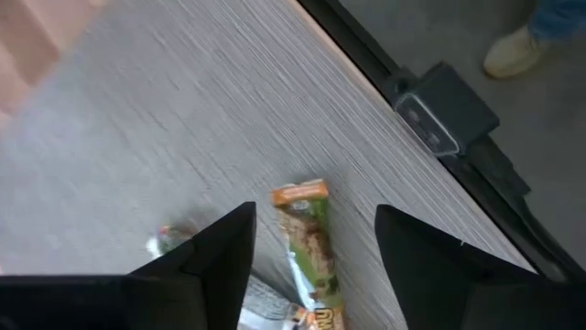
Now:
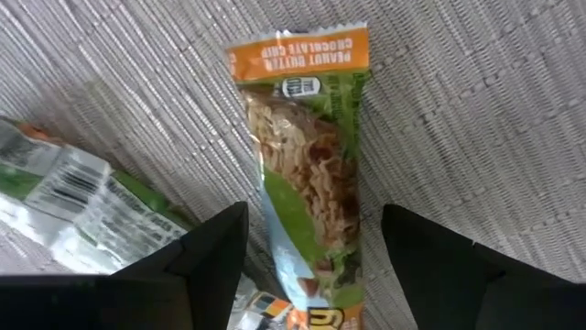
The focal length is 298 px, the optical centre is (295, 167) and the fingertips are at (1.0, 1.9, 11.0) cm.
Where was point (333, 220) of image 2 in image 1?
[321, 261]
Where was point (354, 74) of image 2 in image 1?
[322, 197]
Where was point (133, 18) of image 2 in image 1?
[228, 181]
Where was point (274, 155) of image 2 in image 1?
[292, 234]
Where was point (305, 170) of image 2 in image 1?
[306, 239]
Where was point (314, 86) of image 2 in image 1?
[306, 204]
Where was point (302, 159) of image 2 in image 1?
[304, 235]
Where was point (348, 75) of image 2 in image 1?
[320, 198]
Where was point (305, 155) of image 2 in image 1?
[305, 233]
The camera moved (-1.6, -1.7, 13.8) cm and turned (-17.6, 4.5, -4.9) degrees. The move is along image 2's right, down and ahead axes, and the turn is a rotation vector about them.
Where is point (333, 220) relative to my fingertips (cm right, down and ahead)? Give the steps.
In image 1: (321, 261)
Lens distortion: small
Corrected for the turn = (321, 261) rotated by (17.6, -4.5, 4.9) degrees = (293, 167)
Disparity in y = 167 − 220 = -53 px
Pixels from centre = 167 − 167 = 0 px
Depth = (focal length × move down − pixels from centre × move ahead) ÷ disparity = (298 × (-1.7) − 0 × 13.8) ÷ (-53) = (-506.6 − 0) ÷ (-53) = -506.6 ÷ (-53) = 9.6 cm
Right of the camera = (x − centre x) × depth ÷ focal length = (333 − 295) × 9.6 ÷ 298 = 1.2 cm
Down from the camera = (y − centre y) × depth ÷ focal length = (220 − 167) × 9.6 ÷ 298 = 1.7 cm
From the fingertips = (right, down, depth) − fingertips = (1.2, 1.7, 9.6) − (1.0, 1.9, 11.0) = (0.2, -0.2, -1.4) cm
Between the fingers? yes
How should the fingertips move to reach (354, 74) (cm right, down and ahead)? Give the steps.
In image 1: (322, 197)
Lens distortion: small
Corrected for the turn = (322, 197) rotated by (17.6, -4.5, 4.9) degrees = (300, 106)
Disparity in x = 300 − 354 = -54 px
Pixels from centre = 300 − 295 = 5 px
Depth = (focal length × move right − pixels from centre × move ahead) ÷ disparity = (298 × (-1.6) − 5 × 13.8) ÷ (-54) = (-476.8 − 69) ÷ (-54) = -545.8 ÷ (-54) = 10.1 cm
Right of the camera = (x − centre x) × depth ÷ focal length = (354 − 295) × 10.1 ÷ 298 = 2.0 cm
Down from the camera = (y − centre y) × depth ÷ focal length = (74 − 167) × 10.1 ÷ 298 = -3.2 cm
From the fingertips = (right, down, depth) − fingertips = (2.0, -3.2, 10.1) − (1.0, 1.9, 11.0) = (1.0, -5.1, -0.9) cm
Between the fingers? no
